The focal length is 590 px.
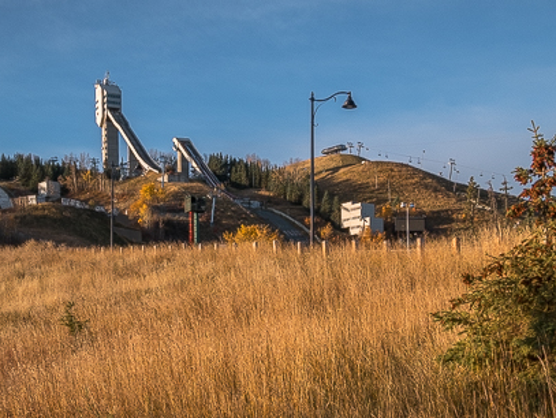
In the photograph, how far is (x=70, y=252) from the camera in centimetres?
3162

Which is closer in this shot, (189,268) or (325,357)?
(325,357)

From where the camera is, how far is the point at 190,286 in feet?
45.4

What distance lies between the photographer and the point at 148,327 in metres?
9.71

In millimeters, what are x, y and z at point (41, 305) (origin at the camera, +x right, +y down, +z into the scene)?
(-6134, 2479, 15984)

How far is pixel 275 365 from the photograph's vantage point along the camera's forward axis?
222 inches

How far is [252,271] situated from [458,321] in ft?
31.3

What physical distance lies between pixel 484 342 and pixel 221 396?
2.09 metres

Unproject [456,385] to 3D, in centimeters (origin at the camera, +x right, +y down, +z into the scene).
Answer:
(136, 134, 456)

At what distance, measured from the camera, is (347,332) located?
6262 mm

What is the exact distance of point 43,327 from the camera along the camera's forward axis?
11899mm

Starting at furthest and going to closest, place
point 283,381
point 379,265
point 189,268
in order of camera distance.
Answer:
point 189,268
point 379,265
point 283,381

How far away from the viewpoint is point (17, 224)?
210ft

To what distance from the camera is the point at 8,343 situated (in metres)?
10.8

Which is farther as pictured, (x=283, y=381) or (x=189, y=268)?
(x=189, y=268)

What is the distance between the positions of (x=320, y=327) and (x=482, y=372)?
2.45 m

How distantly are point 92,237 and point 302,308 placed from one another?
192 ft

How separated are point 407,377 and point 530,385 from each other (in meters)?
1.00

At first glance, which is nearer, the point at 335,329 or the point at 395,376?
the point at 395,376

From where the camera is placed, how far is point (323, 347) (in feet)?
19.1

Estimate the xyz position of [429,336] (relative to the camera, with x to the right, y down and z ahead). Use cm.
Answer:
(149, 125, 584)

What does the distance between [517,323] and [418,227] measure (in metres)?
15.3

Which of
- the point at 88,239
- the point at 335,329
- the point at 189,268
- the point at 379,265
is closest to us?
the point at 335,329
